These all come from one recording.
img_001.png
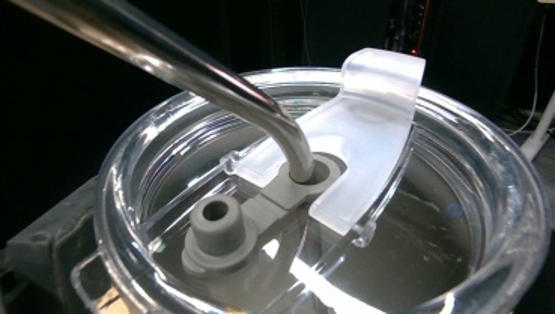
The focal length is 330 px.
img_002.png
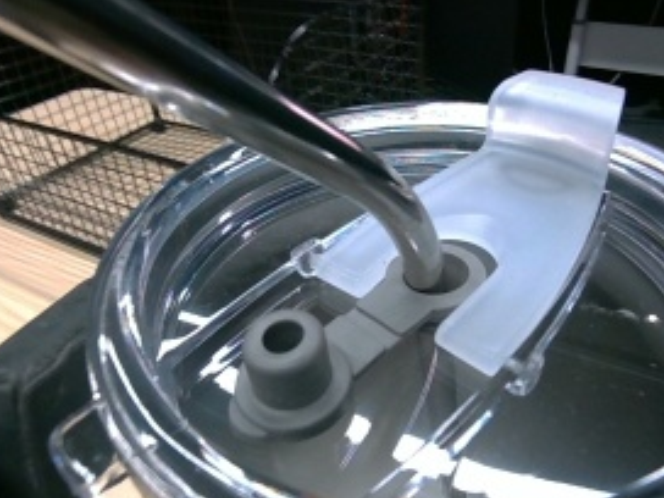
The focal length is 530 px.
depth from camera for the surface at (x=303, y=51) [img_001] 1.58 metres
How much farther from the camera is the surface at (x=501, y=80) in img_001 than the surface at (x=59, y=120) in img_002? 0.85 metres
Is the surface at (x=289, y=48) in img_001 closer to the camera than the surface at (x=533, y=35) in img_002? yep
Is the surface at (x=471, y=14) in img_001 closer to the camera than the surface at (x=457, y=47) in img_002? yep
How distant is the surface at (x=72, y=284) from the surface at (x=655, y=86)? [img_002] 2.21 metres
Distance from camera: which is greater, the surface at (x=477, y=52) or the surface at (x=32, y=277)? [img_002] the surface at (x=477, y=52)
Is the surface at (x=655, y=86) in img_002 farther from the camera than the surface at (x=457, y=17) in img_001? yep
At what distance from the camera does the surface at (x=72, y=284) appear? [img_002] 0.38 metres
